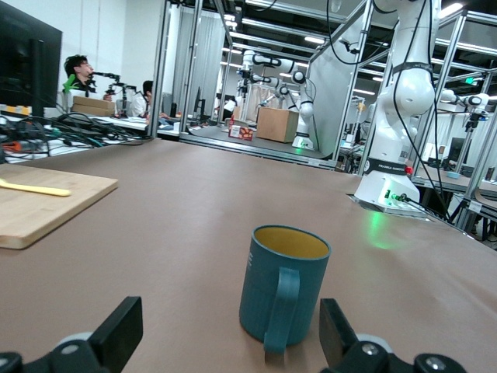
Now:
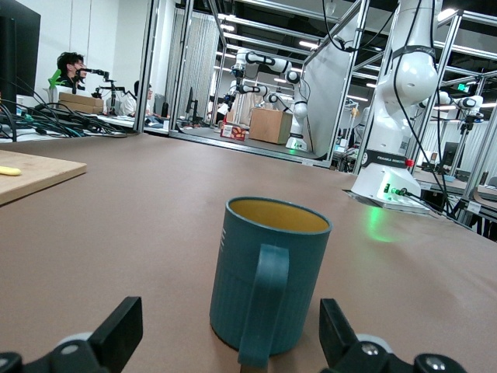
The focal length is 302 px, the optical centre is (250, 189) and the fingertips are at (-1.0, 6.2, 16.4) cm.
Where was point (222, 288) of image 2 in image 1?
[250, 297]
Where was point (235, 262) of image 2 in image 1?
[260, 279]
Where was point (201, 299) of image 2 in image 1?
[231, 303]
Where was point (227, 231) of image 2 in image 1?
[254, 255]
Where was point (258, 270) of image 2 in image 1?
[278, 288]
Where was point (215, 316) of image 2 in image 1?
[244, 317]
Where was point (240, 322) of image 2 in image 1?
[264, 322]
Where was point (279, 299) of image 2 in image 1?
[293, 307]
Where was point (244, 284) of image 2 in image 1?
[267, 295]
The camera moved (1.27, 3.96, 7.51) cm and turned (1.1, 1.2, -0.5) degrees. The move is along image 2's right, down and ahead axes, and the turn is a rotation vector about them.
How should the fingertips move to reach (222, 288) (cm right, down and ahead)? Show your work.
Same point in image 1: (250, 297)
Lens distortion: small
With the camera's turn undone = (250, 297) rotated by (-1.1, -1.2, 0.5) degrees = (243, 304)
Parallax in x = 243 - 222 = 21 px
Pixels from centre = 243 - 250 = -7 px
Depth = (focal length * move right - pixels from centre * move ahead) / parallax = (302 * 1.27 - (-7) * 7.51) / 21 = (383.54 - (-52.57)) / 21 = 436.11 / 21 = 20.8 cm
Right of the camera = (x - centre x) * depth / focal length = (222 - 250) * 20.8 / 302 = -1.9 cm
Down from the camera = (y - centre y) * depth / focal length = (288 - 189) * 20.8 / 302 = 6.8 cm
Offset = (right, down, depth) - fingertips = (-1.9, 6.8, 20.8) - (-1.0, 6.2, 16.4) = (-0.9, 0.6, 4.4) cm
Between the fingers? no
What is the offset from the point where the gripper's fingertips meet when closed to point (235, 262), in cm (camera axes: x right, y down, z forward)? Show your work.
Same point in image 1: (260, 279)
Lens distortion: small
With the camera's turn undone = (260, 279) rotated by (-1.1, -1.2, 0.5) degrees = (253, 285)
Parallax in y = 285 - 262 = 23 px
Pixels from centre = 285 - 189 = 96 px
Depth = (focal length * move down - pixels from centre * move ahead) / parallax = (302 * 3.96 - 96 * 7.51) / 23 = (1195.92 - 720.96) / 23 = 474.96 / 23 = 20.7 cm
Right of the camera = (x - centre x) * depth / focal length = (235 - 250) * 20.7 / 302 = -1.0 cm
Down from the camera = (y - centre y) * depth / focal length = (262 - 189) * 20.7 / 302 = 5.0 cm
Offset = (right, down, depth) - fingertips = (-1.0, 5.0, 20.7) - (-1.0, 6.2, 16.4) = (0.0, -1.2, 4.3) cm
Between the fingers? no
